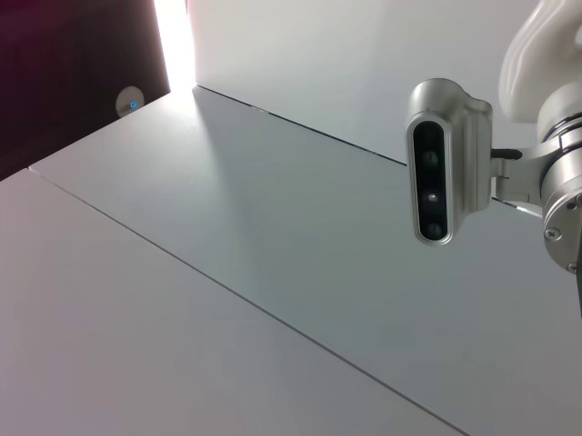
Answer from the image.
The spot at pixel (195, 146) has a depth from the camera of 99.4cm.
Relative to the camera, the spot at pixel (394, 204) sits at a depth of 86.0cm.
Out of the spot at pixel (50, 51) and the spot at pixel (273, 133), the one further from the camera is the spot at pixel (50, 51).
